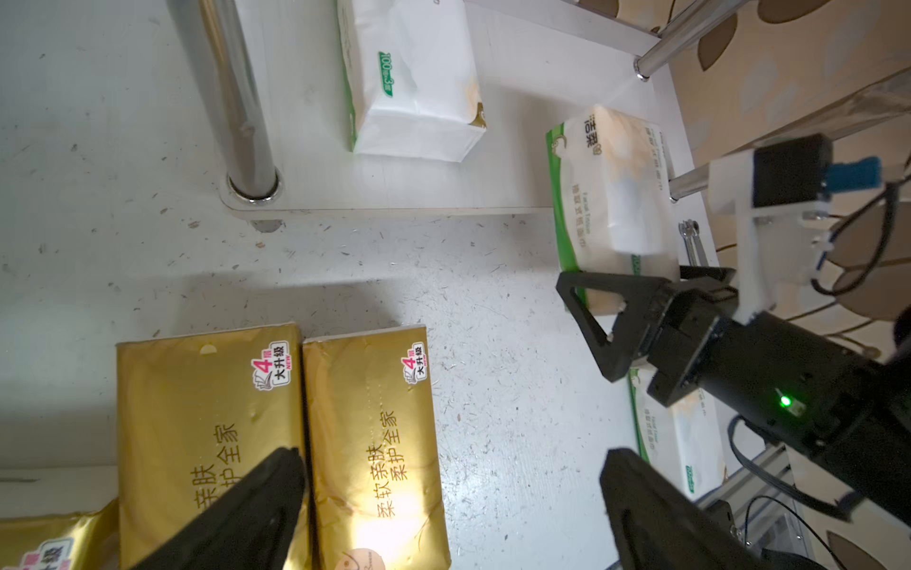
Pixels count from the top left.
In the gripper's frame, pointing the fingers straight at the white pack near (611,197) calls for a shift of 10cm right and 4cm up.
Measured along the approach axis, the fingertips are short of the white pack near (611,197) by 15cm.
